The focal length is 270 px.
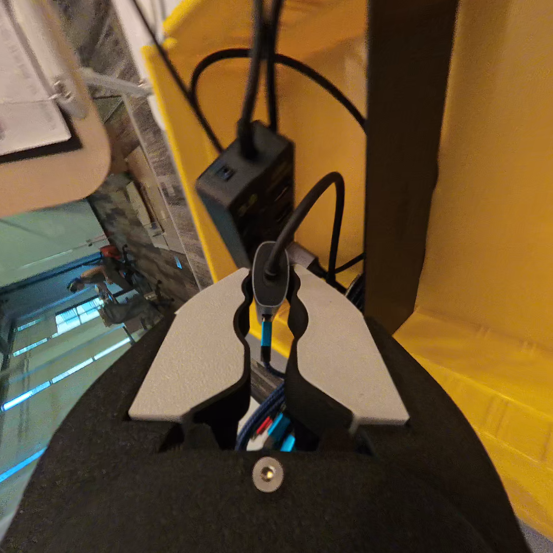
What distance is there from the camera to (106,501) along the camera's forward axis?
4.3 cm

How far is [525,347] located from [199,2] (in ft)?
0.85

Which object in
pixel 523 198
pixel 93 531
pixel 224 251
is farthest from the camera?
pixel 224 251

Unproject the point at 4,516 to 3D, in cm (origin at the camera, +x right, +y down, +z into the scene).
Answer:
(-238.7, 211.0, 218.7)

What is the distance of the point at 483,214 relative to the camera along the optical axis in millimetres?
162

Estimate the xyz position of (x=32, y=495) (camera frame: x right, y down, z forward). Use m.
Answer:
(-0.045, 0.041, 0.046)

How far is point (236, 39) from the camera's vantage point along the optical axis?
0.16 m

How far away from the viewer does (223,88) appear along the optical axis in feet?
0.67

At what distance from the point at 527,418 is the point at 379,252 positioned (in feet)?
0.37

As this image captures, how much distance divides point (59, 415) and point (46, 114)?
4.89m

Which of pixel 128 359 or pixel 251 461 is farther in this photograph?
pixel 128 359

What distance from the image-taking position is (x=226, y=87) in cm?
20.5

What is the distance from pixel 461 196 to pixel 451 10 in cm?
8.8

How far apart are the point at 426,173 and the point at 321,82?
0.280 feet

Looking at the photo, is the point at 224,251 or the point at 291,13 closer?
the point at 291,13

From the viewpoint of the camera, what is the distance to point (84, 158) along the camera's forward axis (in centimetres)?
23.9

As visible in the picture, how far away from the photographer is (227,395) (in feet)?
0.22

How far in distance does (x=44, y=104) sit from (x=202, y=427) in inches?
11.25

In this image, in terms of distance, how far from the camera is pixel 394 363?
0.251 ft

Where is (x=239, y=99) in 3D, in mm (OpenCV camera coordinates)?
(-29, -138, 216)

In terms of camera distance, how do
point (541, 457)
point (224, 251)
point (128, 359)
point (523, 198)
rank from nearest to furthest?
point (128, 359)
point (541, 457)
point (523, 198)
point (224, 251)

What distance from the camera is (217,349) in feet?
0.26

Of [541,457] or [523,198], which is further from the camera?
[523,198]
